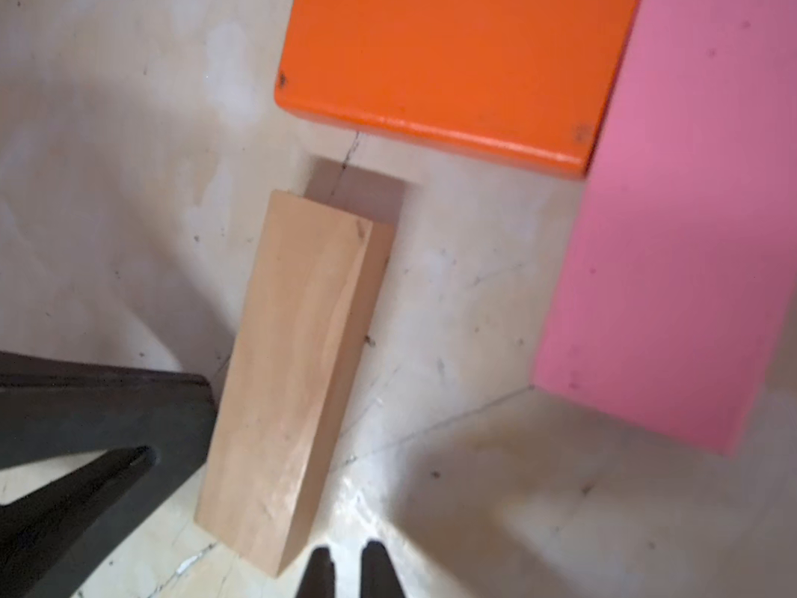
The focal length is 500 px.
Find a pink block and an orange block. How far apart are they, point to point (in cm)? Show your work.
Pink block: at (750, 59), depth ≈ 6.7 cm
Orange block: at (461, 53), depth ≈ 8.4 cm
Difference across the image ≈ 3.5 cm
Depth difference = 8.4 - 6.7 = 1.7 cm
Straight-line distance = sqrt(difference across the image^2 + depth difference^2) = sqrt(3.5^2 + 1.7^2) = 3.9 cm
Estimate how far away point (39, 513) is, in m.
0.123
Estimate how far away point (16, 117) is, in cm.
16.1
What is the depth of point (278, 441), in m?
0.106
